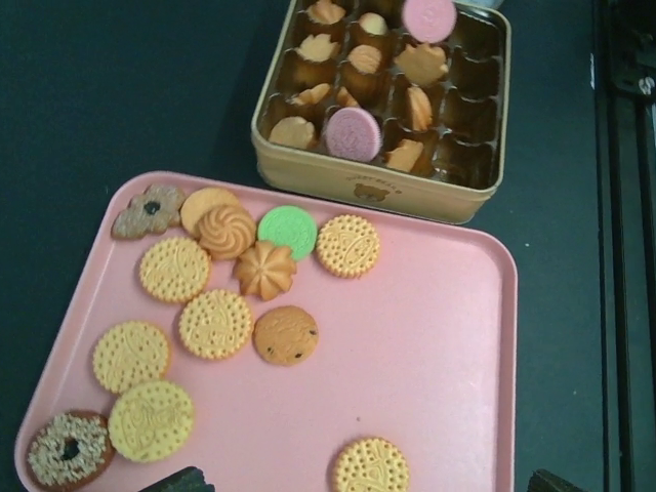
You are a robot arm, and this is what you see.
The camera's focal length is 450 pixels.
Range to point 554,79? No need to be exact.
About 0.42 metres from the camera.

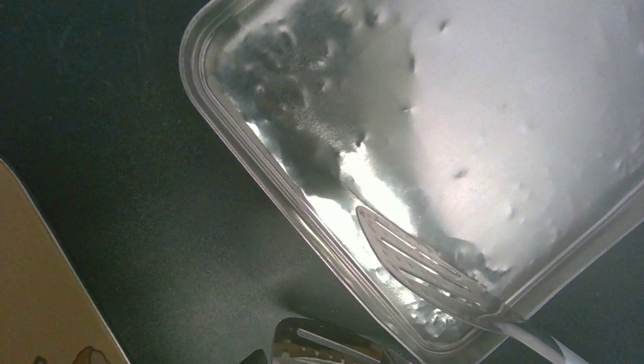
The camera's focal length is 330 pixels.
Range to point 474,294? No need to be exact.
About 0.16 metres from the camera.

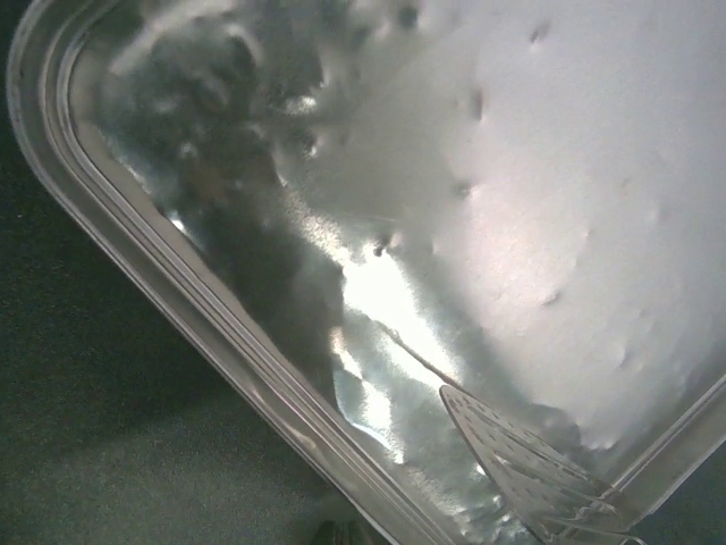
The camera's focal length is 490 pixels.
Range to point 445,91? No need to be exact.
About 0.09 metres from the camera.

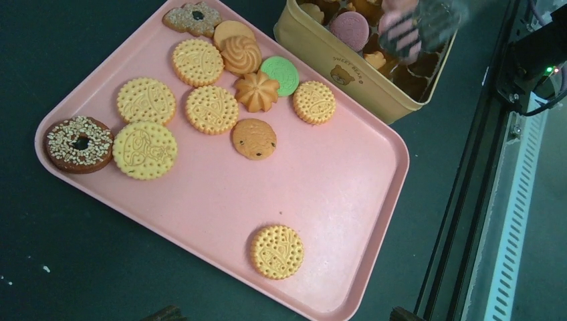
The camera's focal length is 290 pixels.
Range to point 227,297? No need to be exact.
About 0.24 metres from the camera.

